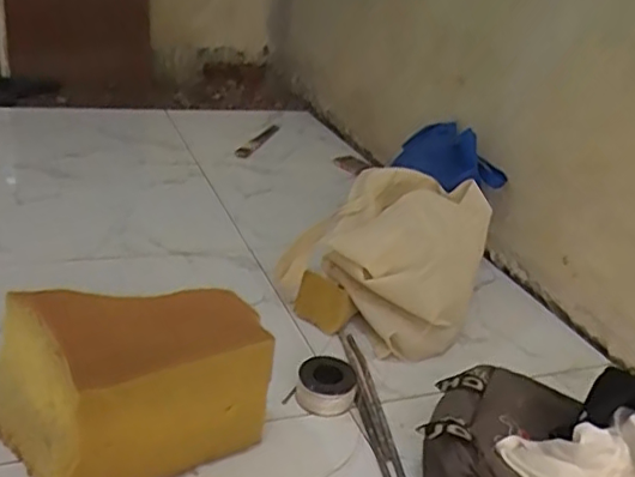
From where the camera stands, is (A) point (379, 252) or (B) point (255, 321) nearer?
(B) point (255, 321)

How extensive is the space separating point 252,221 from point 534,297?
23.25 inches

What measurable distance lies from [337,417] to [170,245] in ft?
1.625

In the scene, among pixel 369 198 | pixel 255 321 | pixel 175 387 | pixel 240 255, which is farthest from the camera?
pixel 240 255

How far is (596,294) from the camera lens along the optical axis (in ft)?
3.835

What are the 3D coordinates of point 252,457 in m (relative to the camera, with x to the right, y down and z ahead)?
(-0.082, 0.274, 0.841)

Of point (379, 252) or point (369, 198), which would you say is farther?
point (369, 198)

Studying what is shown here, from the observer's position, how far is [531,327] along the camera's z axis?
122.0cm

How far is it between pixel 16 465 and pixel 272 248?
0.713 m

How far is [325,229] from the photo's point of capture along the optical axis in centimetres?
115.7

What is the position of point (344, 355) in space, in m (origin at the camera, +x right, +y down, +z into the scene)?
(0.041, 0.179, 1.027)

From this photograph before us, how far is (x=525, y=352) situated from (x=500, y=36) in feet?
2.159

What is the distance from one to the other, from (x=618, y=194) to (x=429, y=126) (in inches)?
18.76

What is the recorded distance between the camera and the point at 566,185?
4.046ft

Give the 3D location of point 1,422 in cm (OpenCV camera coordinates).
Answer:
(-37.9, 22.1, 80.6)

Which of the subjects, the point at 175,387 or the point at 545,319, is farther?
the point at 545,319

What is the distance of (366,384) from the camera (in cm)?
98.2

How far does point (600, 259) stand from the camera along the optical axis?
1.159 meters

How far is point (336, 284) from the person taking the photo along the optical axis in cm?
110.1

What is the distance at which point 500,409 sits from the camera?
0.854 meters

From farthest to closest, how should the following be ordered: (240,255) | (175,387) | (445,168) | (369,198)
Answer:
(445,168), (240,255), (369,198), (175,387)

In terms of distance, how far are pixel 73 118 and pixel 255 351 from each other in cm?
152.4

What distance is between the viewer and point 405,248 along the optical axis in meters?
1.038
